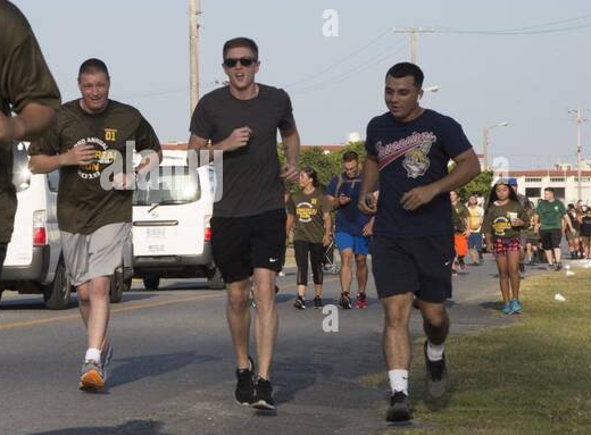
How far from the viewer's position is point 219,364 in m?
13.3

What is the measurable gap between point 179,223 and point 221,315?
6259mm

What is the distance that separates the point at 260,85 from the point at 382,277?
4.57 feet

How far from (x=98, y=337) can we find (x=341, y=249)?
12.7 metres

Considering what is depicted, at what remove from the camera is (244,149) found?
10252 mm

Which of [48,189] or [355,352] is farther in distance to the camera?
[48,189]

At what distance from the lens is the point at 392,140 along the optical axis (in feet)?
33.8

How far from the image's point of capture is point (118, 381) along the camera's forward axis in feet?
39.0

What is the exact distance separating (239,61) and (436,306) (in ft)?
6.12

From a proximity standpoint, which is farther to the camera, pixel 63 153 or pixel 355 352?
pixel 355 352

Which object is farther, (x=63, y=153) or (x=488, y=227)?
(x=488, y=227)

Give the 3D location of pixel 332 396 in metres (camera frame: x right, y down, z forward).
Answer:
(0.24, 1.16, 11.19)

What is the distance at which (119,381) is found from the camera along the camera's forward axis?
11882 mm

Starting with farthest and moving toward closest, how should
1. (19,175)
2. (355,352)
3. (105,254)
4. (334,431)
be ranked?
(19,175)
(355,352)
(105,254)
(334,431)

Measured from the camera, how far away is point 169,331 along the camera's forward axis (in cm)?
1693

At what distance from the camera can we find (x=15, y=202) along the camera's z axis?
6.00m

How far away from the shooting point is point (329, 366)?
13400mm

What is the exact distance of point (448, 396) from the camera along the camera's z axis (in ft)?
35.9

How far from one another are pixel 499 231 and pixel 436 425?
1139 centimetres

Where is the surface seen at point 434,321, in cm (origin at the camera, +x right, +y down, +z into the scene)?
(83, 62, 1035)

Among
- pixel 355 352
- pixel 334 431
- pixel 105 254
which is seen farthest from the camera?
pixel 355 352

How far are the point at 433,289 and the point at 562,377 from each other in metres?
2.24

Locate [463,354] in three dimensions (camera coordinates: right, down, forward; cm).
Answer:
(135, 111, 1403)
